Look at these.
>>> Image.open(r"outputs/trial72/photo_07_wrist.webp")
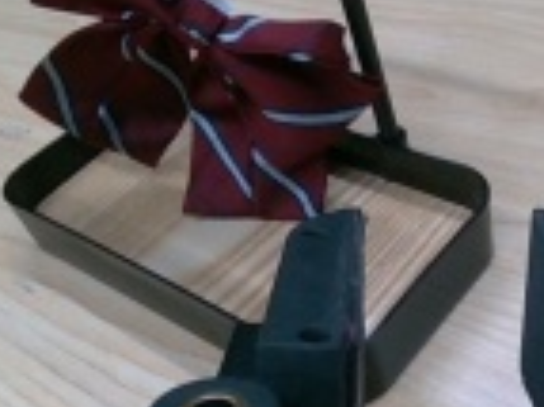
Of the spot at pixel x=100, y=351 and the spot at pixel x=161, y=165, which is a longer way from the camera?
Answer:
The spot at pixel x=161, y=165.
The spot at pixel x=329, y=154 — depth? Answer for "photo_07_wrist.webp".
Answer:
Approximately 35.3 centimeters.
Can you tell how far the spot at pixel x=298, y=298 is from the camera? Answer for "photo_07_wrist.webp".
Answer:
Approximately 8.2 centimeters.
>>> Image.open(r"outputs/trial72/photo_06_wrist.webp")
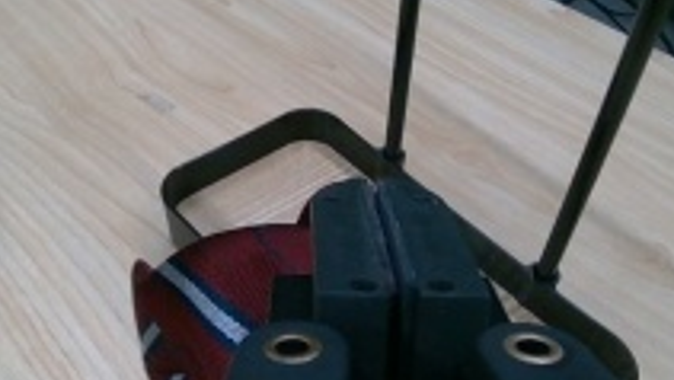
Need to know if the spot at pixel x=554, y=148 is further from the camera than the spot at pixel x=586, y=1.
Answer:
No.
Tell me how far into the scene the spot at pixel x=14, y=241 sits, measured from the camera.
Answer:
Approximately 32.1 centimeters.
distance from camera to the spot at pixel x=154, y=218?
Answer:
Approximately 33.5 centimeters.
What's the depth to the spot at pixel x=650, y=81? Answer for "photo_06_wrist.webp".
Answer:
Approximately 43.9 centimeters.
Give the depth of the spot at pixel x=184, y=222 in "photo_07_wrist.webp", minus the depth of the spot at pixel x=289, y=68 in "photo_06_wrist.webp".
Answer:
-7.3 centimeters.
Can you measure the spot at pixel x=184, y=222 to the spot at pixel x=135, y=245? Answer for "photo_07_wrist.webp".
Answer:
Approximately 2.2 centimeters.
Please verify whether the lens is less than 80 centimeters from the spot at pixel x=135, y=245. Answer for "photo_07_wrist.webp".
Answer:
Yes.
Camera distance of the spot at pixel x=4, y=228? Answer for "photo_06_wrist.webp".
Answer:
Approximately 32.6 centimeters.
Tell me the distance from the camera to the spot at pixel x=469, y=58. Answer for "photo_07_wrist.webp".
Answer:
Approximately 40.3 centimeters.
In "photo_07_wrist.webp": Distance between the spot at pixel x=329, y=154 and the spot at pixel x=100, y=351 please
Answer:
Approximately 12.2 centimeters.
